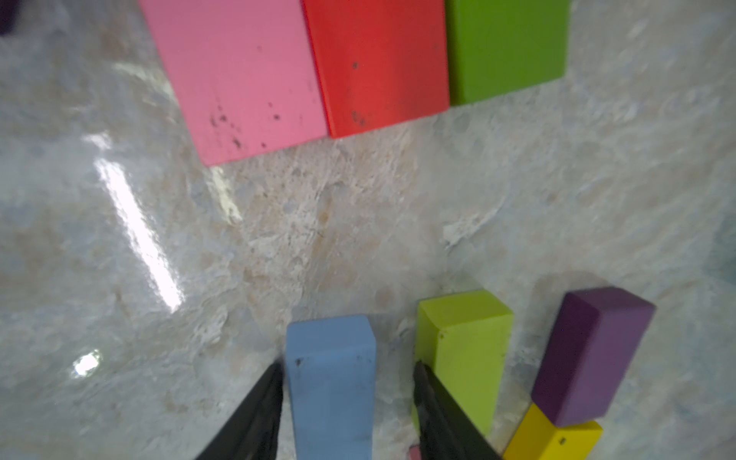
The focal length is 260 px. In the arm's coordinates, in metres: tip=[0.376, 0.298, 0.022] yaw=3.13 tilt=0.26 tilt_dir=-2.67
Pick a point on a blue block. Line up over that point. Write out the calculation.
Blue block: at (330, 377)
Where the gripper would land: (353, 377)
Offset right in the picture ≈ -0.010 m
Offset up in the picture ≈ 0.013 m
Picture right, in the arm's axes = (cos(yaw), sin(yaw)) = (cos(3.13), sin(3.13)) = (-1.000, 0.012)
Picture up, in the arm's axes = (-sin(yaw), cos(yaw)) = (-0.012, -1.000)
Move = offset right × picture right + offset up × picture up = -0.010 × (-1.000, 0.012) + 0.013 × (-0.012, -1.000) = (0.010, -0.013) m
Target = tip + move = (0.376, 0.298) + (0.010, -0.013) = (0.386, 0.285) m
Distance to move = √(0.010² + (-0.013)²) = 0.016 m
Lined up to begin with (within 0.02 m)? 0.016 < 0.02, so yes
